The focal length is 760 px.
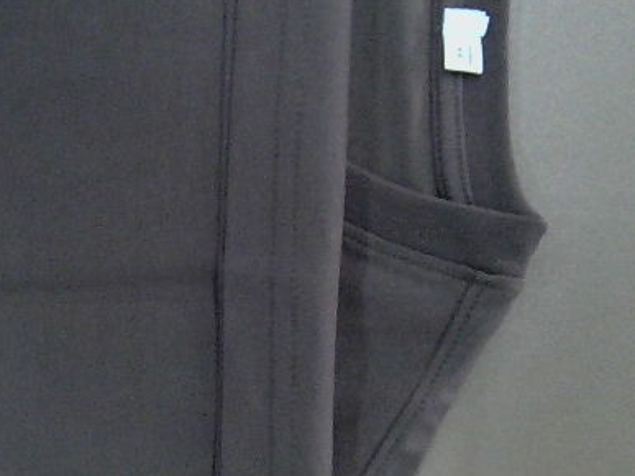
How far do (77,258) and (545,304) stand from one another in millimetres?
139

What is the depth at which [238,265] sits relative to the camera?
220mm

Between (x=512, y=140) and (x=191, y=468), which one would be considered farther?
(x=512, y=140)

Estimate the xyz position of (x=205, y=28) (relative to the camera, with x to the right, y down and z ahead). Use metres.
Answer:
(-0.033, -0.061, 0.225)

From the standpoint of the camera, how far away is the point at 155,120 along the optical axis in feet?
0.730

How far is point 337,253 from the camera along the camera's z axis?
0.223 metres

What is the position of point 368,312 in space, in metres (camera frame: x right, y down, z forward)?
(0.015, 0.022, 0.223)

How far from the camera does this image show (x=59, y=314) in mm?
212

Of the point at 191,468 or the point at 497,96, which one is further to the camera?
the point at 497,96

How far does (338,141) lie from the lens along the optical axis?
22.6 cm

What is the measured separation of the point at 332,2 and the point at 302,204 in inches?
2.36

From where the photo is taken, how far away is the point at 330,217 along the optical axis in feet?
0.734

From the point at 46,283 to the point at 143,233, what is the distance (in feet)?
0.103

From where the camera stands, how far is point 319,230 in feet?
0.732

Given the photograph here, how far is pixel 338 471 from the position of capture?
0.714 ft

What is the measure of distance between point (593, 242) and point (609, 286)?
0.014m

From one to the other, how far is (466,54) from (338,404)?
10.9cm

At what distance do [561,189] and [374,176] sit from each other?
0.057m

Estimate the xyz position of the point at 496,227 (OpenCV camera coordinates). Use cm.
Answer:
(5.1, -0.3, 22.6)

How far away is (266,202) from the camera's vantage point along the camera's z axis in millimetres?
223
